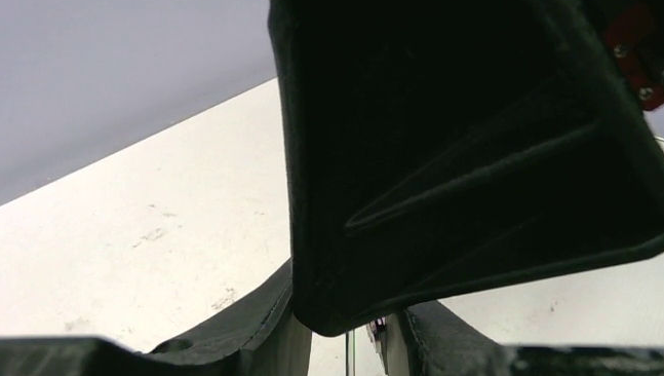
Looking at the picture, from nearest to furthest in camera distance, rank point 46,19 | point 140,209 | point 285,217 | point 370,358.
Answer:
point 370,358 < point 285,217 < point 140,209 < point 46,19

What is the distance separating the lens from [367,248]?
0.288ft

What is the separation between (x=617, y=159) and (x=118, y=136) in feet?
2.393

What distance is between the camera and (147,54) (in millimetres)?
680

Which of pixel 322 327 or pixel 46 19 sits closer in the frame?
pixel 322 327

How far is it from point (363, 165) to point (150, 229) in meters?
0.482

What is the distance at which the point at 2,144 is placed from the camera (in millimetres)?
594

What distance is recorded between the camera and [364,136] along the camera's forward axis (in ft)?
0.248

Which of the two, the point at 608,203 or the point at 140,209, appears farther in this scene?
the point at 140,209

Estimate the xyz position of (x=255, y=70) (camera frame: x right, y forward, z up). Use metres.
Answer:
(-0.137, 0.826, 0.211)

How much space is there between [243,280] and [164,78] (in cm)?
41.7

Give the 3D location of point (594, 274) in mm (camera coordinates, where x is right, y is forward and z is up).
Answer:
(244, 390, -80)

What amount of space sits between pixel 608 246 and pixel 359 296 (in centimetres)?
4.9

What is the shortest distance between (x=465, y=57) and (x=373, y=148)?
2.1 centimetres

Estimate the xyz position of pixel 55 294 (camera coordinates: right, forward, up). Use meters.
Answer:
(-0.270, 0.447, -0.105)

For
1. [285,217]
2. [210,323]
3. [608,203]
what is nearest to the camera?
[608,203]

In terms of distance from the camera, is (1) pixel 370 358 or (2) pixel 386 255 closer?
(2) pixel 386 255

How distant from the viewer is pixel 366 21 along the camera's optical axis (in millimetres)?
61

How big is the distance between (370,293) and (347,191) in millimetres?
26

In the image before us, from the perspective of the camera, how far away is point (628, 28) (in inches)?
2.55

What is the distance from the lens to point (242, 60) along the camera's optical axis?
79.8 cm

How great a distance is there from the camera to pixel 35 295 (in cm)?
44.8

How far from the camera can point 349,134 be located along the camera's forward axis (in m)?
0.075
